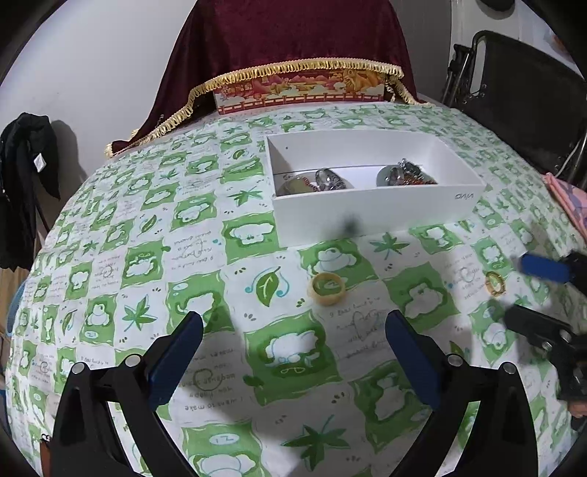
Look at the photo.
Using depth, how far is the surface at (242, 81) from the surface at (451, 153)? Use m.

Around 0.422 m

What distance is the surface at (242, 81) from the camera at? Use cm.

Around 37.1 cm

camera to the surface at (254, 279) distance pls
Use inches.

Around 5.6 in

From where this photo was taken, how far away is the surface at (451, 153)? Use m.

Around 0.171 m

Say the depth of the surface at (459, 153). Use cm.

Around 25.7 cm

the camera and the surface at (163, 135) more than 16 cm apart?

Yes

